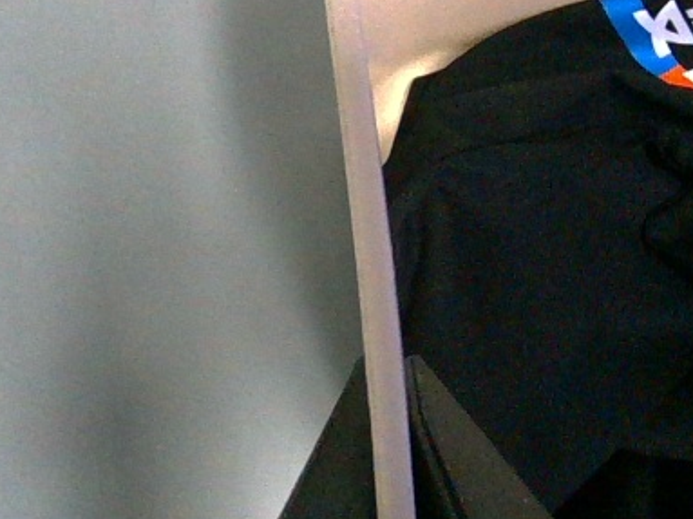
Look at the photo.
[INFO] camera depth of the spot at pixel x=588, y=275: 24.0 centimetres
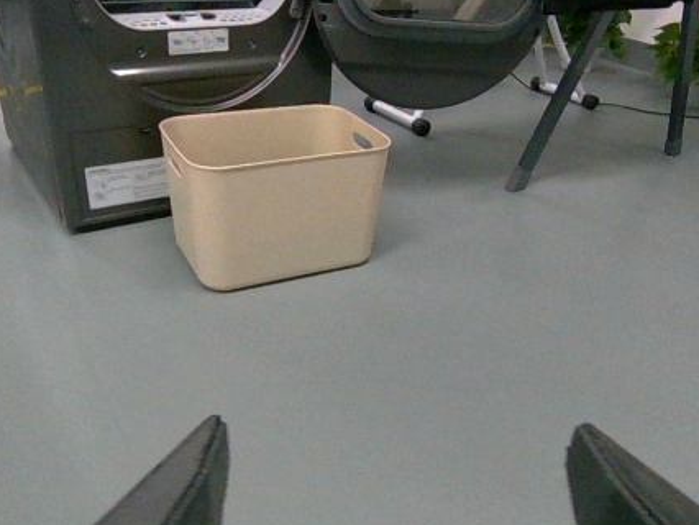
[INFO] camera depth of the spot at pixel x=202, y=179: 108.6 centimetres
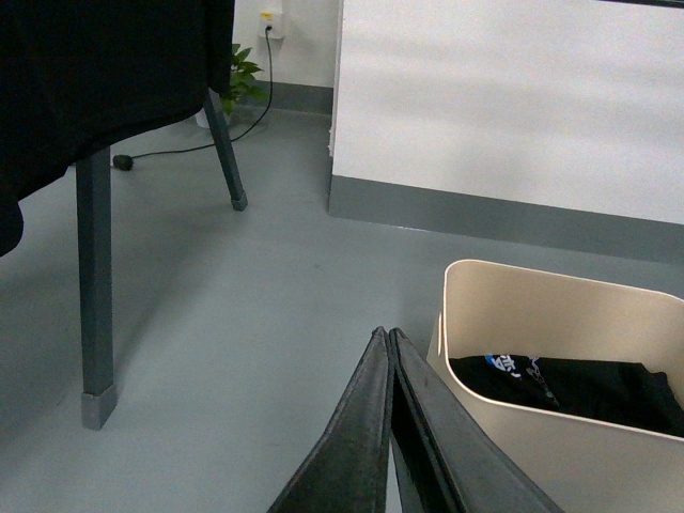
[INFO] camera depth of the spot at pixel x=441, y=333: 52.8 centimetres
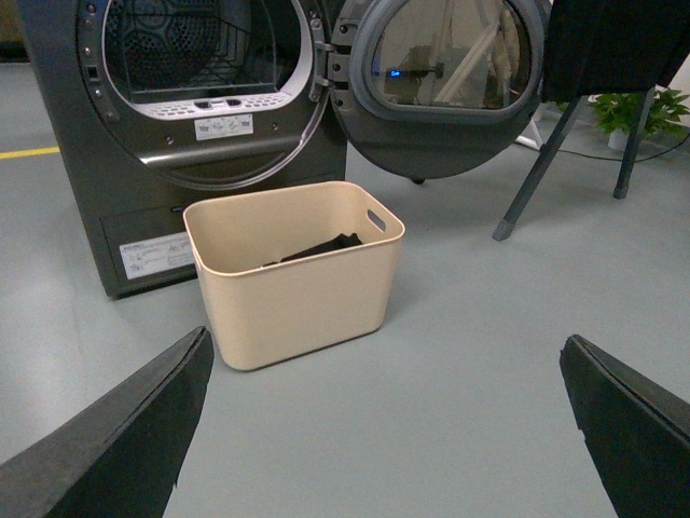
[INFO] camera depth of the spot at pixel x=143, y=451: 7.3 centimetres
